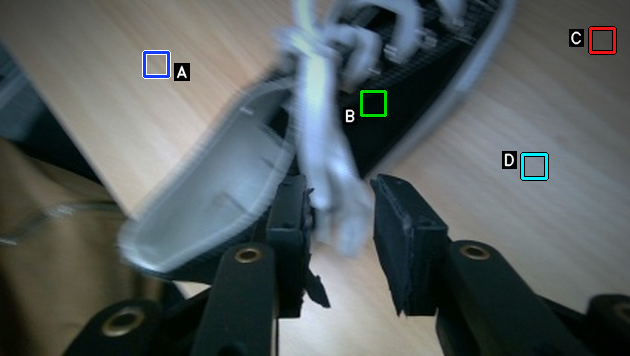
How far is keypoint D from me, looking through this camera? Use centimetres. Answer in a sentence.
The z-distance from the camera to keypoint D is 17.5 cm.
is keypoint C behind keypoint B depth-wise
Yes.
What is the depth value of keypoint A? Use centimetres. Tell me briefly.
The depth at keypoint A is 23.9 cm.
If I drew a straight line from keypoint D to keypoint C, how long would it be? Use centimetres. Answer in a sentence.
In the real scene, keypoint D and keypoint C are separated by 8.2 cm, point to point.
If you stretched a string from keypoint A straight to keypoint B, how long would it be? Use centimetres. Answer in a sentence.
Measured in 3D, the distance from keypoint A to keypoint B is 17.6 cm.
